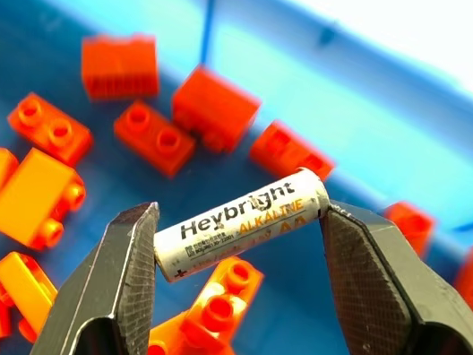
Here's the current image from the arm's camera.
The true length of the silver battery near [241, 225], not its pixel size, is 5 cm.
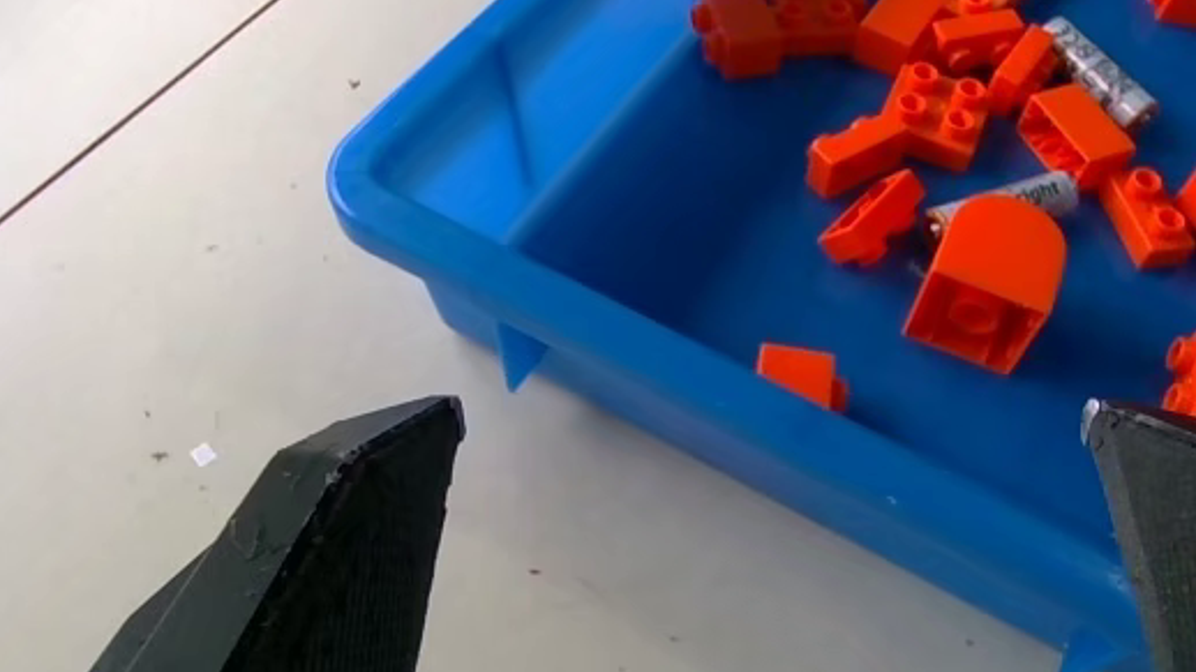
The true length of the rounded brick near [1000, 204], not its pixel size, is 4 cm.
